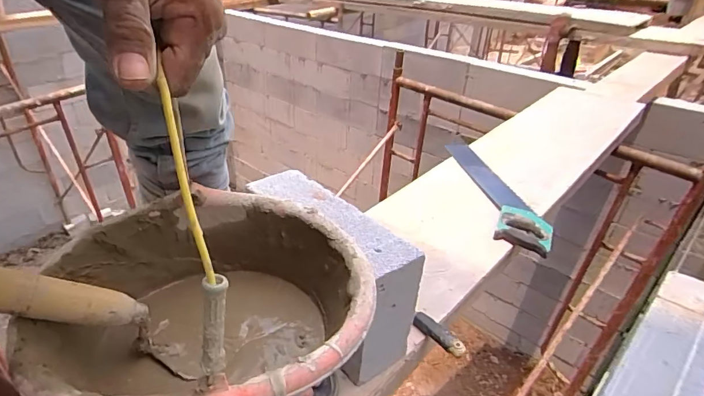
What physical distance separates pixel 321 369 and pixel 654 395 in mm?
539

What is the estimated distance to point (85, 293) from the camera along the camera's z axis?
0.361 metres

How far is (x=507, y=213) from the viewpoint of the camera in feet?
3.268

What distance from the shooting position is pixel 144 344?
406 mm

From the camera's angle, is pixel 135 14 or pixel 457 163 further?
pixel 457 163

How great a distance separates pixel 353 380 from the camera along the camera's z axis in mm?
611

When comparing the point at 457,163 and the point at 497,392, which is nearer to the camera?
the point at 457,163

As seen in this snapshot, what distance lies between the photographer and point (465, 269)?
2.822 ft

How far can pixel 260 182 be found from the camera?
698 millimetres

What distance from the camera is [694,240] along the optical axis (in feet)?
6.244

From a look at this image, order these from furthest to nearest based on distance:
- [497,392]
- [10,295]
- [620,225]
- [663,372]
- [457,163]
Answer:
[497,392] > [620,225] > [457,163] > [663,372] > [10,295]

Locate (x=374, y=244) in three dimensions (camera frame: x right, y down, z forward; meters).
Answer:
(0.028, 0.063, 0.587)

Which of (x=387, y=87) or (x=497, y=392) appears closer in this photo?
(x=497, y=392)

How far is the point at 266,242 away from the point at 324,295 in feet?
0.295

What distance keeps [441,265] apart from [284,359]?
0.506 m

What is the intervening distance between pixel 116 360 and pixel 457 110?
7.764ft

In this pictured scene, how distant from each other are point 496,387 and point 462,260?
202.5 cm

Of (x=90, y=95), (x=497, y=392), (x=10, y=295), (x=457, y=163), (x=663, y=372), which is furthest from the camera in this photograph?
(x=497, y=392)

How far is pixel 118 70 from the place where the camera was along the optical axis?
20.7 centimetres

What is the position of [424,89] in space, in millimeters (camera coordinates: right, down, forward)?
(318, -481, 2034)

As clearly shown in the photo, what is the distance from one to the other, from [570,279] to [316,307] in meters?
2.457

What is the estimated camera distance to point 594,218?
236.1 centimetres

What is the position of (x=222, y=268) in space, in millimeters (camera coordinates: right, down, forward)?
(-158, 86, 517)
